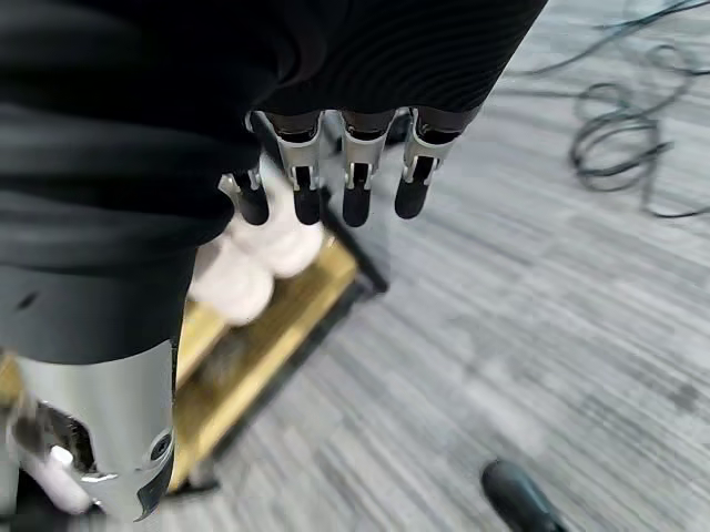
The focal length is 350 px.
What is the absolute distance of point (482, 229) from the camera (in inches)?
29.49

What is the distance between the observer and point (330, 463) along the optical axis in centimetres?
68.5

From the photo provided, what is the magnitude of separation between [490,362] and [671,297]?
298mm

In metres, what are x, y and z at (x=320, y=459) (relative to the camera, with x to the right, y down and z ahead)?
(-0.036, 0.350, 0.696)

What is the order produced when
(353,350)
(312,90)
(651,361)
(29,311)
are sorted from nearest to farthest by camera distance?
(29,311), (312,90), (651,361), (353,350)

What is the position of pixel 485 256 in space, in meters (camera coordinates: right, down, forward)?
(0.303, -0.054, 0.722)

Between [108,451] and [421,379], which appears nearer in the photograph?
[108,451]

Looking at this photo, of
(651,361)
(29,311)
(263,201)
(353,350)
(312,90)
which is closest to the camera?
(29,311)

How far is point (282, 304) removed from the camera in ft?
2.51

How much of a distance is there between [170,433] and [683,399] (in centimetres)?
69.7

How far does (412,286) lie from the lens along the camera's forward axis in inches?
30.03

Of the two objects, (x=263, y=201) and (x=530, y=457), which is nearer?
(x=263, y=201)

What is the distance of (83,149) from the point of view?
0.05 metres

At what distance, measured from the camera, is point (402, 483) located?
2.031 feet

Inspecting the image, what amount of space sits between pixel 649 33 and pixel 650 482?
3.005ft

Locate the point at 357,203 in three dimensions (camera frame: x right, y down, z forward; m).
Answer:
(0.010, -0.041, 0.179)

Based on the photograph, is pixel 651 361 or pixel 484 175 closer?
pixel 651 361

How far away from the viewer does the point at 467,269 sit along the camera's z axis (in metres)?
0.73

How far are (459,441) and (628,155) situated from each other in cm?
63.4

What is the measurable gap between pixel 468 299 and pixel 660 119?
51.3 cm

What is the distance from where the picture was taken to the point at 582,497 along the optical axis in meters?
0.51

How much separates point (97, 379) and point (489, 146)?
922 millimetres

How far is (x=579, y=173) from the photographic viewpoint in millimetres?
706
